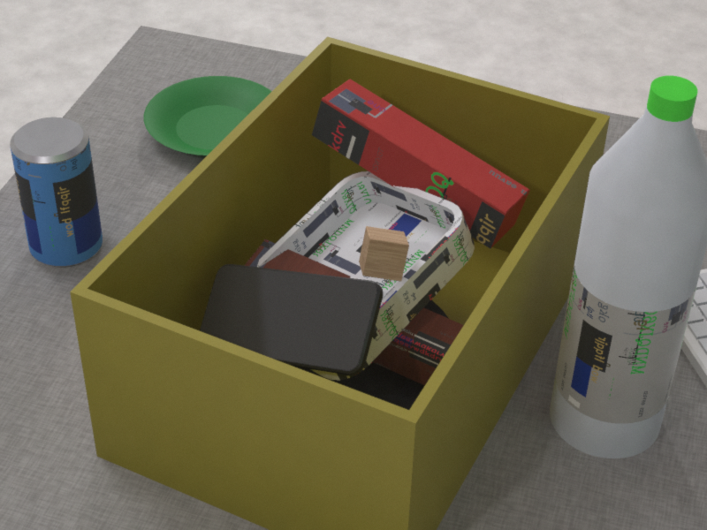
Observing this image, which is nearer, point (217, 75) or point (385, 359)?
point (385, 359)

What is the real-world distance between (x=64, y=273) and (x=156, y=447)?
26.7 cm

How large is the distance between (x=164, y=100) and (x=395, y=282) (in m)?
0.437

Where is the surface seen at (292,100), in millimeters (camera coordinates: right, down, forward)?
(-52, -139, 1113)

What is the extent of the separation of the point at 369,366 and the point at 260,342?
137mm

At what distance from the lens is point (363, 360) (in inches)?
36.72

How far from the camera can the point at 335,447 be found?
0.866 meters

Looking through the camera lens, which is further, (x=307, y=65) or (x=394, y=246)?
(x=307, y=65)

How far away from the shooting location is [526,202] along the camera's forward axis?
1.156 metres

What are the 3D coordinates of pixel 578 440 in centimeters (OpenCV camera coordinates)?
(17.4, 13.6, 101.9)

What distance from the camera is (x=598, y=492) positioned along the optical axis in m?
0.993

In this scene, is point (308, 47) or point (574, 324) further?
point (308, 47)

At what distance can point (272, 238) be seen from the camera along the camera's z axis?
1.167 meters

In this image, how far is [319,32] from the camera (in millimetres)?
2996

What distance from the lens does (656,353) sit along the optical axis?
94.8 centimetres

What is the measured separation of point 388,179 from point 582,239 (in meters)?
0.197

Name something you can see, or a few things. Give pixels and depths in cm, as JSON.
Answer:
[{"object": "phone", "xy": [295, 316], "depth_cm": 96.8}, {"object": "box", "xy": [418, 159], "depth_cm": 103.2}]

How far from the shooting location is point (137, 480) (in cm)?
99.4
